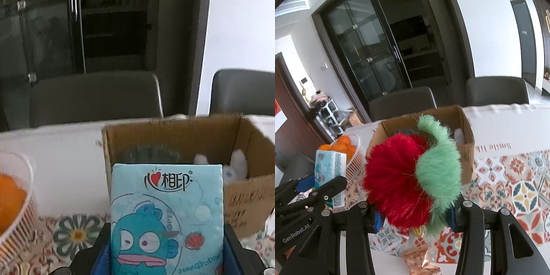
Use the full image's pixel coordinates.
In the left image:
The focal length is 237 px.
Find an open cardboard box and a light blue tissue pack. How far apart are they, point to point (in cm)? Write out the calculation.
Open cardboard box: at (262, 185), depth ≈ 27.2 cm
Light blue tissue pack: at (166, 239), depth ≈ 9.7 cm
Gap across the image ≈ 11.7 cm
Depth gap = 27.2 − 9.7 = 17.5 cm
Straight-line distance = √(gap across the image² + depth gap²) = √(11.7² + 17.5²) = 21.1 cm
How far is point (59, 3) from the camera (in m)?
1.011
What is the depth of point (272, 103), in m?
0.715
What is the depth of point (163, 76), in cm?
162.7
